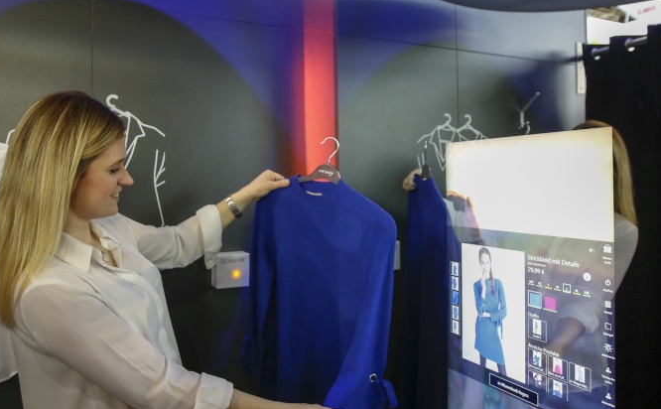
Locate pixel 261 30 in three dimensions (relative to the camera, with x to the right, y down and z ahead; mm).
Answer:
(-260, -641, 2037)

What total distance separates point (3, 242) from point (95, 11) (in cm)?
99

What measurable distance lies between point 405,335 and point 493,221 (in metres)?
0.48

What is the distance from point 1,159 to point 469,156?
4.64 feet

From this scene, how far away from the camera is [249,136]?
2020 millimetres

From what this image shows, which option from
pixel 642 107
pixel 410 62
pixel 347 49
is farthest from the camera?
pixel 347 49

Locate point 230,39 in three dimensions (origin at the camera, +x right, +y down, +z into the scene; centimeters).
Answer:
(-37, -60, 199)

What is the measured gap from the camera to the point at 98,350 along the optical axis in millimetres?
1085

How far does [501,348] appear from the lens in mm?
1281

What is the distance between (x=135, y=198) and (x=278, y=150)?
1.83 feet

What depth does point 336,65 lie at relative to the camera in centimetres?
189

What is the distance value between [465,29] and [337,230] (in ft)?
2.06

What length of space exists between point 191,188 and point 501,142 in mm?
1103

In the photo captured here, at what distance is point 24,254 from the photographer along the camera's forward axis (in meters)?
1.12

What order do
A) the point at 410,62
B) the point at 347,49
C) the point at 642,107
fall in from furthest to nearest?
the point at 347,49 → the point at 410,62 → the point at 642,107

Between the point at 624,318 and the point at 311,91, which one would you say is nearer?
the point at 624,318

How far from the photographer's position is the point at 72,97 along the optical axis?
1.23 m

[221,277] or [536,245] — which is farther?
[221,277]

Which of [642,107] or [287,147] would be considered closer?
[642,107]

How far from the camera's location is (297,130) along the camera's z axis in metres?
2.10

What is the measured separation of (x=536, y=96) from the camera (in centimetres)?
118

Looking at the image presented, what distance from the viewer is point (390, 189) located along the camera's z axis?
1633 millimetres

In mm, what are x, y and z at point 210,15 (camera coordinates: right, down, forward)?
(-433, -675, 1963)
